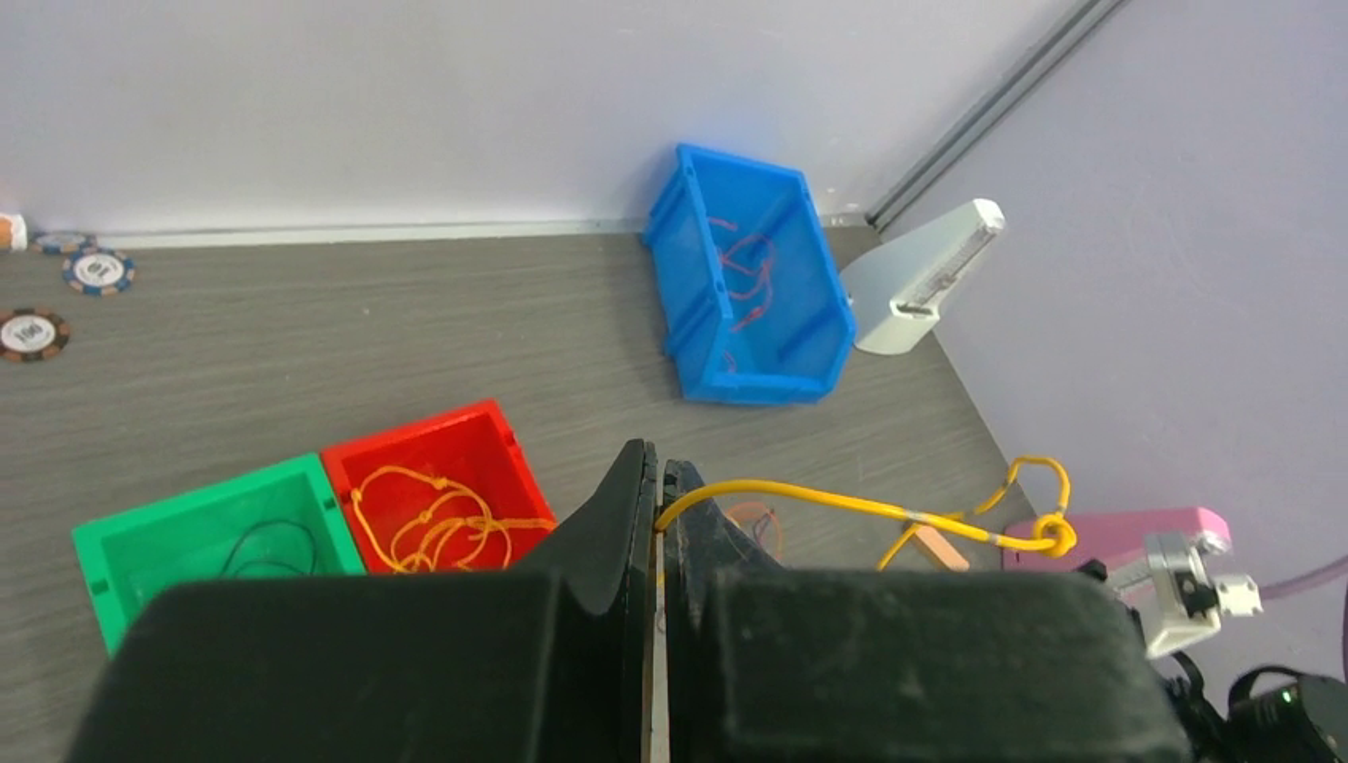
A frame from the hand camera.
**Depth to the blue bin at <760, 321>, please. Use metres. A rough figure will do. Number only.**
0.74

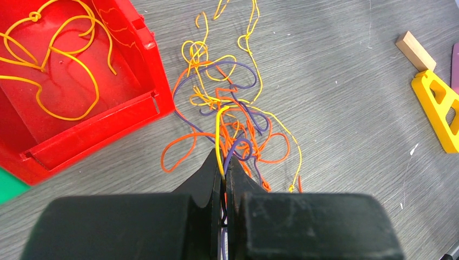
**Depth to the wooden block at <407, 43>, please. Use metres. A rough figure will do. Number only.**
0.36

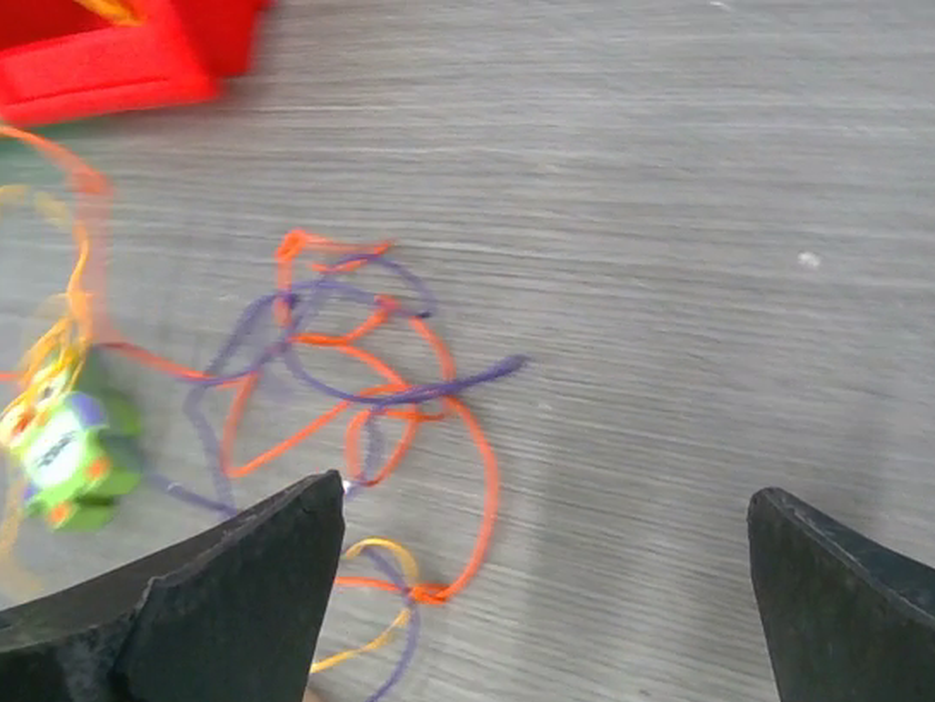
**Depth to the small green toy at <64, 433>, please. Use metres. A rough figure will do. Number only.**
0.29

